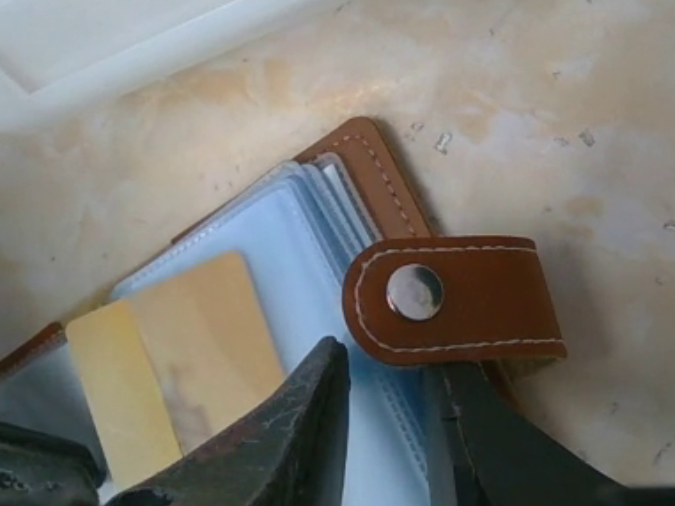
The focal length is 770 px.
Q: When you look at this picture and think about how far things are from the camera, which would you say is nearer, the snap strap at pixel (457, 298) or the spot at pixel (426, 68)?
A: The snap strap at pixel (457, 298)
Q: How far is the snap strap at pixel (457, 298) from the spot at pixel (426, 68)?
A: 51 millimeters
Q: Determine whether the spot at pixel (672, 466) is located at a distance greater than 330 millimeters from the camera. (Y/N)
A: N
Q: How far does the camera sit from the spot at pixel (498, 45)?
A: 146 millimeters
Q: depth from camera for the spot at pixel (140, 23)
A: 143 millimeters
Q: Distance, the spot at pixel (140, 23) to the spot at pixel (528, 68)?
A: 73 millimeters
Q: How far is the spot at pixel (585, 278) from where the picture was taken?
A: 141 millimeters
